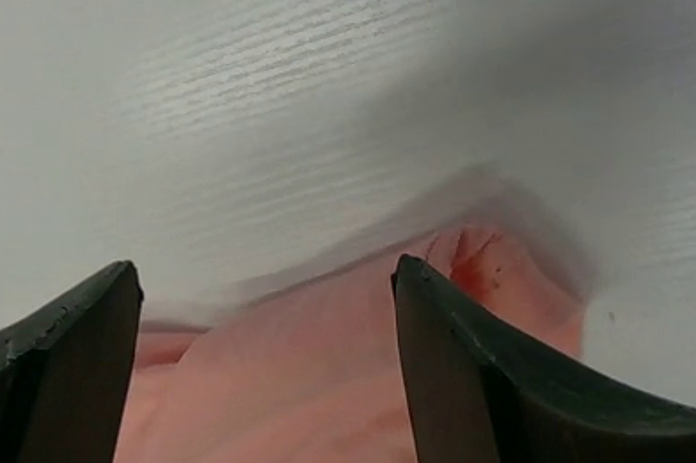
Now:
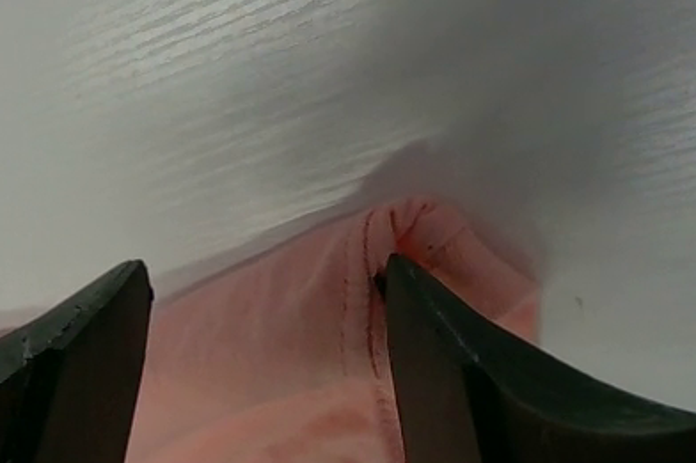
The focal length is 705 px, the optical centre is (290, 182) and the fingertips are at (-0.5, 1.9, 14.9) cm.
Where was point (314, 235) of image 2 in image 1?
[384, 256]
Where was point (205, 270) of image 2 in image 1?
[280, 282]
